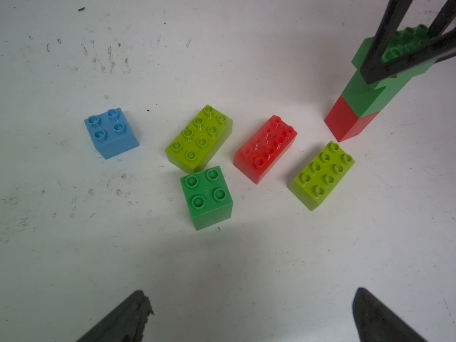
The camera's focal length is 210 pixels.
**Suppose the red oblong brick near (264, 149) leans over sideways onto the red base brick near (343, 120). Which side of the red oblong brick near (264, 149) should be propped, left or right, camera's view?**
right

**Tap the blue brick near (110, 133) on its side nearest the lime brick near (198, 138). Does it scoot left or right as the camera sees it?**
left

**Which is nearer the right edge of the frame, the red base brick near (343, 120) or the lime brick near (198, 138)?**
the red base brick

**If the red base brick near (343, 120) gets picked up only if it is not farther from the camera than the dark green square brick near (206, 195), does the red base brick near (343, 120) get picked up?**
no

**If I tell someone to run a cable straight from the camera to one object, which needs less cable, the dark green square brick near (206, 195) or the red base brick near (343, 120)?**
the dark green square brick

